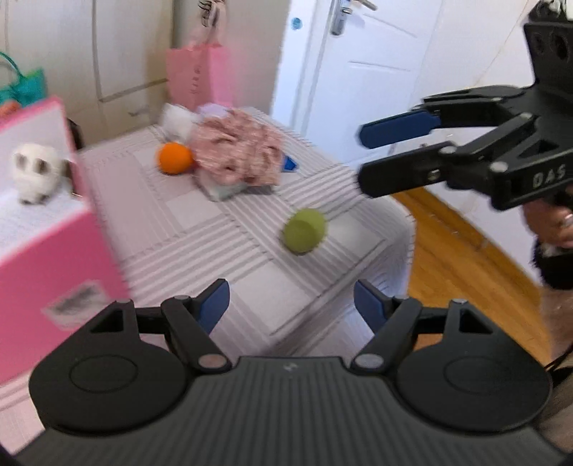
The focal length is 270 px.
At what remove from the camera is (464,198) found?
129.9 cm

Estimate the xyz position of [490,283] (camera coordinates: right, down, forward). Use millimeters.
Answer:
(1106, 339, 1140)

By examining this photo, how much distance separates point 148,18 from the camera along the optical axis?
0.719 m

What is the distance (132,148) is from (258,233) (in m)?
0.254

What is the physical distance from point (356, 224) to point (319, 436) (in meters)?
0.298

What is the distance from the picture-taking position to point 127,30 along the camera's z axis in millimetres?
686

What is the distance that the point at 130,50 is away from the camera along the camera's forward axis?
2.492ft

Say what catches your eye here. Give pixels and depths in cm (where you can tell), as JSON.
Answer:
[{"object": "pink box", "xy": [46, 229]}, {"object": "white plush", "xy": [34, 172]}, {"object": "orange ball", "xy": [174, 158], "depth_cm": 30.0}, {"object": "striped table", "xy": [215, 229], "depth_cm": 27.5}, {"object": "white door", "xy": [375, 72], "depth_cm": 90.2}, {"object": "green ball", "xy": [304, 231], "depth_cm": 25.9}]

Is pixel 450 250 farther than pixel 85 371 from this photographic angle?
Yes

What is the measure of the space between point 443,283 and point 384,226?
101.7 cm

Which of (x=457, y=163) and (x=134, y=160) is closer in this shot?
(x=457, y=163)

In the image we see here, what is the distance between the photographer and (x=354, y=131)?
42.59 inches

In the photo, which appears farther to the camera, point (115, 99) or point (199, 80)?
point (115, 99)

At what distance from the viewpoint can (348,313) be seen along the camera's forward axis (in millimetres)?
255

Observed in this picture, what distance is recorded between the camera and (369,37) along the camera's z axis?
29.33 inches

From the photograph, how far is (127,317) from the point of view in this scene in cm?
7.4

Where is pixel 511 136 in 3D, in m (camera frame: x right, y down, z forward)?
(0.100, -0.038, 0.085)

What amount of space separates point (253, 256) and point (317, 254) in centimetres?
6.6
